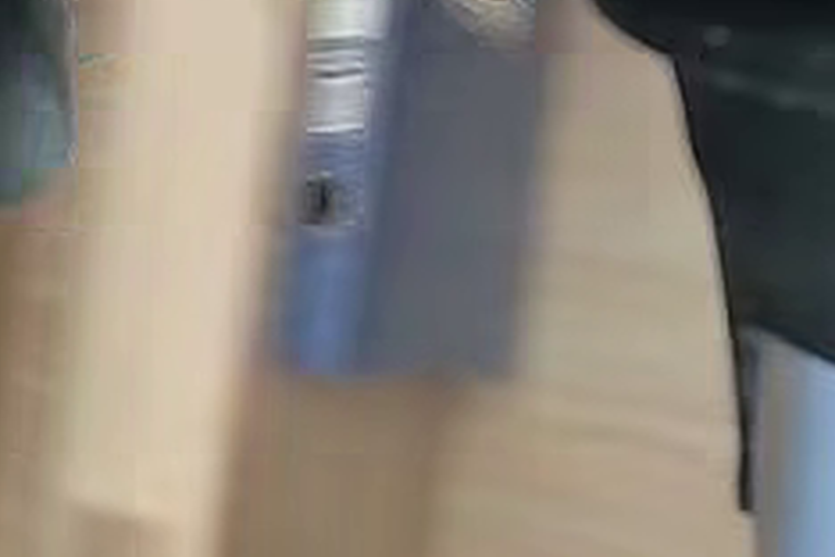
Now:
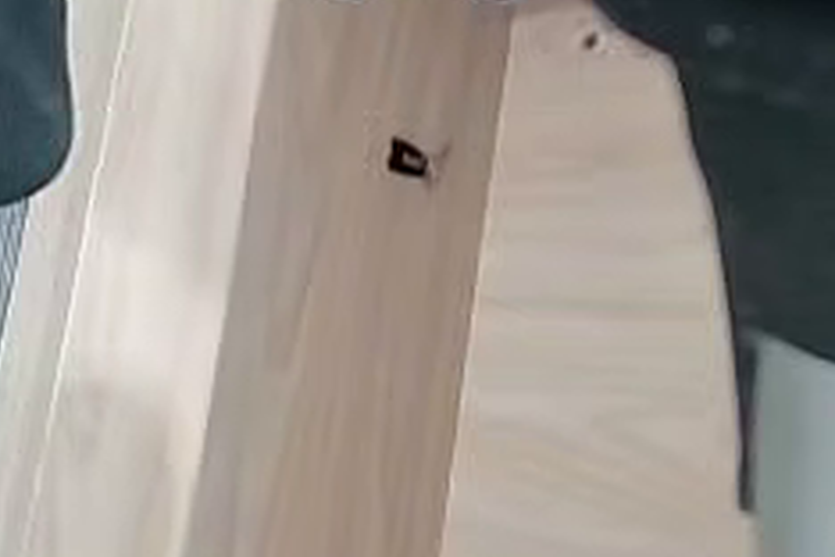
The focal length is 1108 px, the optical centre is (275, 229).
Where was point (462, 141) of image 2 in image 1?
out of view
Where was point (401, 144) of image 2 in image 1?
out of view
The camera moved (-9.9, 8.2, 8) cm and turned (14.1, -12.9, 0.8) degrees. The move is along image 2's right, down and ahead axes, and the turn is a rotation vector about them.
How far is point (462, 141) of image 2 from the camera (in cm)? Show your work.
Match in image 1: out of view, so can't triangulate
Depth by eye ≈ 75.1 cm
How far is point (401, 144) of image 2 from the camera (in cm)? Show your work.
Match in image 1: out of view, so can't triangulate
Depth by eye ≈ 71.5 cm
